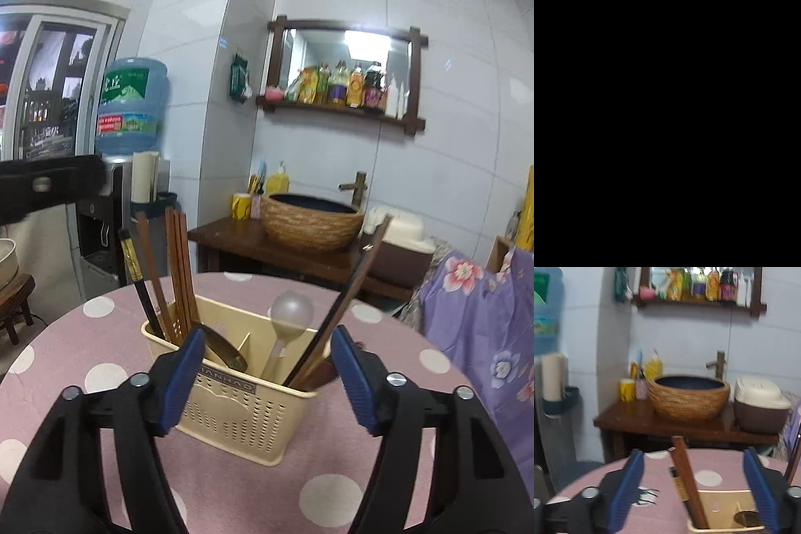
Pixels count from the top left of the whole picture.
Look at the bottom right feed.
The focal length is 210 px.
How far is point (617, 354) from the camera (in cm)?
103.5
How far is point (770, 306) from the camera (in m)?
1.103
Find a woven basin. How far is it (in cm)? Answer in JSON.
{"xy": [688, 396], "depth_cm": 81.7}
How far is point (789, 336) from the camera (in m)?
1.145
